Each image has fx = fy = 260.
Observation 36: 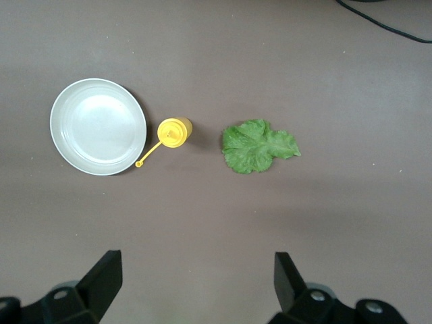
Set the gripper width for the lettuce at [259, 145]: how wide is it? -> 14.8 centimeters
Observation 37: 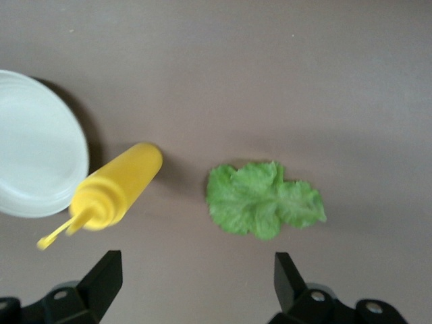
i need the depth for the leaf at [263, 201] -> 35.5 centimeters
